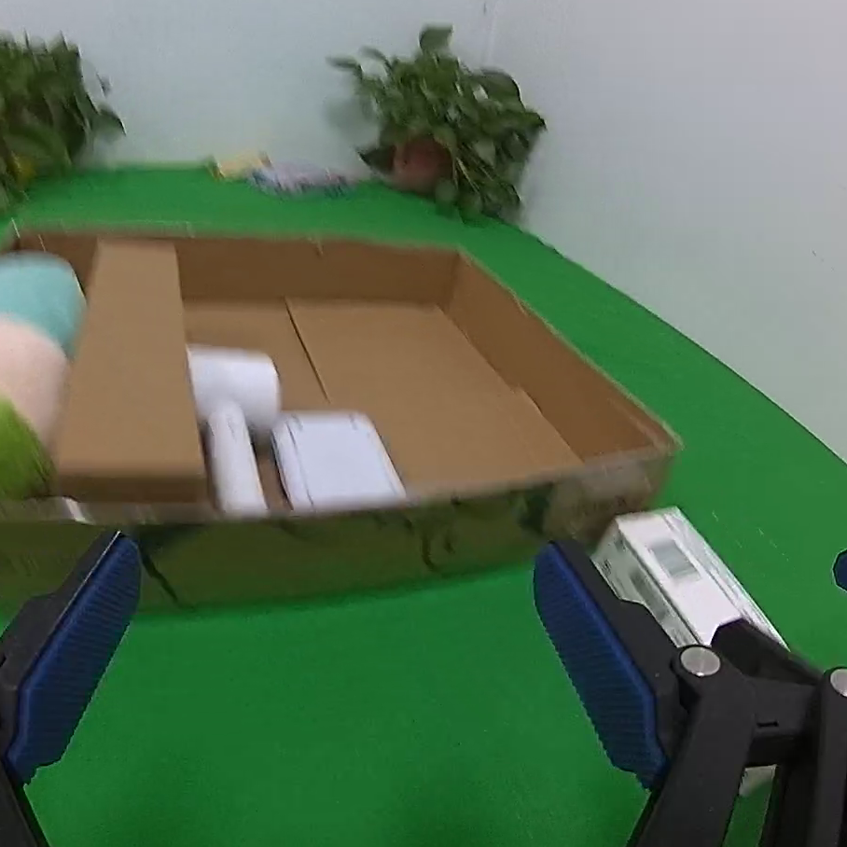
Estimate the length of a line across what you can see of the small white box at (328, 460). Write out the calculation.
Actual size ≈ 6.8 cm
Endpoints: (277, 464), (389, 457)
Apparent size = sqrt((389 - 277)^2 + (464 - 457)^2) = 112 px
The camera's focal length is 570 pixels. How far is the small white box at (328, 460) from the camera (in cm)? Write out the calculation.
Depth = focal length * actual size / apparent size = 570 * 6.8 / 112 = 34.6 cm
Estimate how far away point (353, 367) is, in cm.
48.5
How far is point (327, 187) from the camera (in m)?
1.158
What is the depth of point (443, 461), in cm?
39.2
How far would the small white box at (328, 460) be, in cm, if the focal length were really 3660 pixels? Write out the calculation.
Depth = focal length * actual size / apparent size = 3660 * 6.8 / 112 = 222.2 cm
